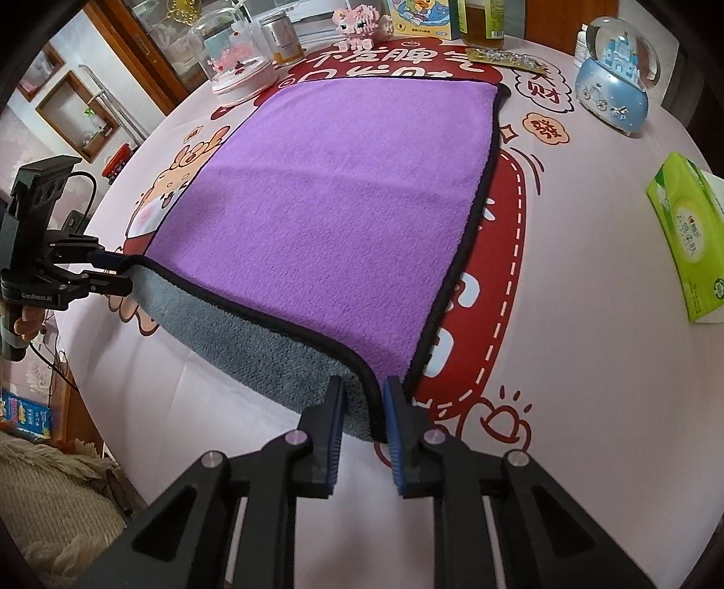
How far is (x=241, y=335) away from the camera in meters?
0.15

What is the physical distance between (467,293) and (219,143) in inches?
13.22

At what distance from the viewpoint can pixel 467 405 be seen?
0.13 metres

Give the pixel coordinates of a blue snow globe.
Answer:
(613, 82)

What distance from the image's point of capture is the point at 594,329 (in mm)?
125

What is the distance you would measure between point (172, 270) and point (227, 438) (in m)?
0.15

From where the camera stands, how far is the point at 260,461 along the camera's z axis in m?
0.07

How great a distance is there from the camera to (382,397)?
0.382 feet

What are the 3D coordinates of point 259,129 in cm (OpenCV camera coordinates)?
(-11.6, -20.3, 24.5)

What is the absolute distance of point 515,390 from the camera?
12.8cm

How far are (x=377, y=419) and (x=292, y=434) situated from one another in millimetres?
48

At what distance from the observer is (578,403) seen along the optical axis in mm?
116

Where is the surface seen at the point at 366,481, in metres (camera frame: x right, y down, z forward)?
(0.002, 0.092, 0.129)

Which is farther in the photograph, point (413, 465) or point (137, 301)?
point (137, 301)

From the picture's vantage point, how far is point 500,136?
184 millimetres

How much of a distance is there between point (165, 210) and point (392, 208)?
26.8 cm

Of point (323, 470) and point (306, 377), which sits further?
point (306, 377)

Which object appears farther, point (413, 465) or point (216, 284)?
point (216, 284)

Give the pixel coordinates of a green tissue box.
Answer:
[693,240]
